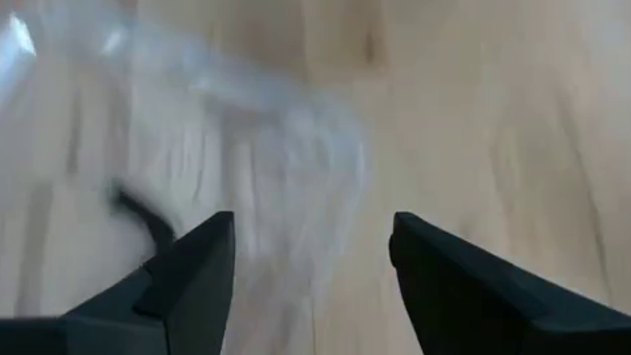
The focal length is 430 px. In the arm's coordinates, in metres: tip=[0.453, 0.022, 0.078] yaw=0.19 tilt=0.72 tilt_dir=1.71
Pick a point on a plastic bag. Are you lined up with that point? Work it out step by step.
Plastic bag: pixel (92, 101)
Going straight down, the gripper lands at: (292, 265)
Gap right in the image ≈ -0.097 m
Gap up in the image ≈ 0.076 m
Image right, in the arm's axes = (cos(yaw), sin(yaw)) = (cos(0.19), sin(0.19)) = (0.982, 0.189)
Image up, in the arm's axes = (-sin(yaw), cos(yaw)) = (-0.189, 0.982)
Move = gap right × image right + gap up × image up = -0.097 × (0.982, 0.189) + 0.076 × (-0.189, 0.982) = (-0.110, 0.056) m
New position = tip + move = (0.453, 0.022) + (-0.110, 0.056) = (0.343, 0.078) m
Distance to move = √((-0.110)² + 0.056²) = 0.123 m
Lined up (within 0.02 m)? 0.123 ≥ 0.02, so no
